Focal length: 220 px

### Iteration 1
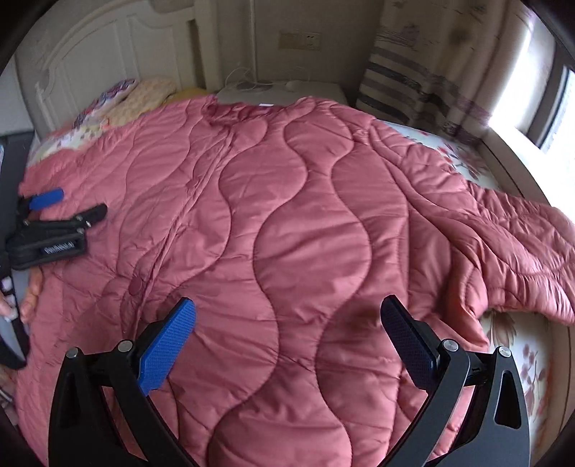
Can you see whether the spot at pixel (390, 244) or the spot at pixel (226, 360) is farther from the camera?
the spot at pixel (390, 244)
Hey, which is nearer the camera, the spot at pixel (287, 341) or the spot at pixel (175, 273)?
the spot at pixel (287, 341)

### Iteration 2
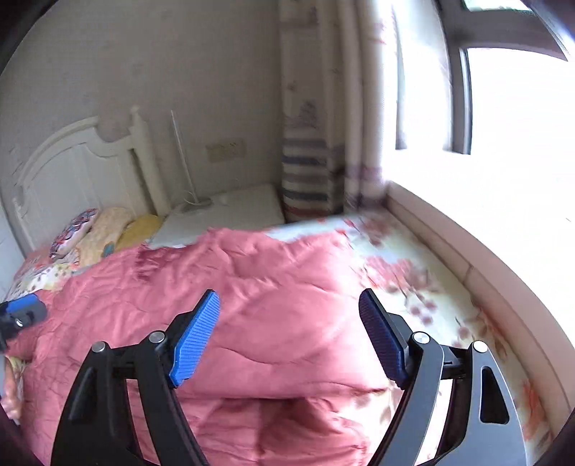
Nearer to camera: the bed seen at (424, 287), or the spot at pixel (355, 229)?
the bed seen at (424, 287)
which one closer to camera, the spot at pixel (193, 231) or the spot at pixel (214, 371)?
the spot at pixel (214, 371)

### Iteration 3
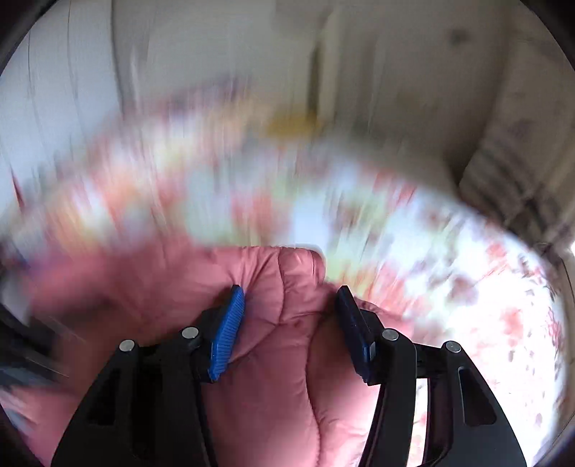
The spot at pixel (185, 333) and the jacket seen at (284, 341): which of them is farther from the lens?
the jacket seen at (284, 341)
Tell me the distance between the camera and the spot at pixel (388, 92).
about 70.6 cm
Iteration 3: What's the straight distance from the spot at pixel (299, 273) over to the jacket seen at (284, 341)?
about 4.4 cm

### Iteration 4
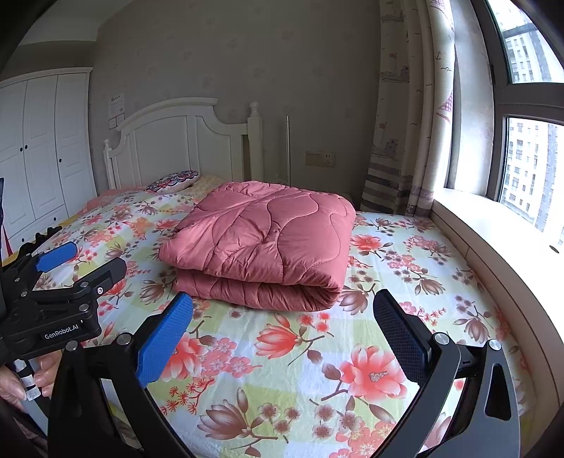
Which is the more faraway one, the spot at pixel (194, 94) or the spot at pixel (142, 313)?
the spot at pixel (194, 94)
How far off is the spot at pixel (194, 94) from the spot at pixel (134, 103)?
about 64.3 cm
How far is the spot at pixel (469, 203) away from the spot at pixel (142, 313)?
about 90.9 cm
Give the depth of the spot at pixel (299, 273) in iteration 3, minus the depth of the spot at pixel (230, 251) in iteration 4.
-13.5 cm
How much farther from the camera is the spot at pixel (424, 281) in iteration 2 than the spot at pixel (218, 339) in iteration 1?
13.4 cm
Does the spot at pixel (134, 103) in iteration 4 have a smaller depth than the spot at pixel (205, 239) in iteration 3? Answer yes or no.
no
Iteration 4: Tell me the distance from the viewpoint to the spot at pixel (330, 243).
about 26.7 cm
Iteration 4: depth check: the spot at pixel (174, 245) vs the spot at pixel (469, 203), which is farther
the spot at pixel (469, 203)
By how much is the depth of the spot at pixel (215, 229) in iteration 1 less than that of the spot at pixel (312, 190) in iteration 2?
60.3 cm
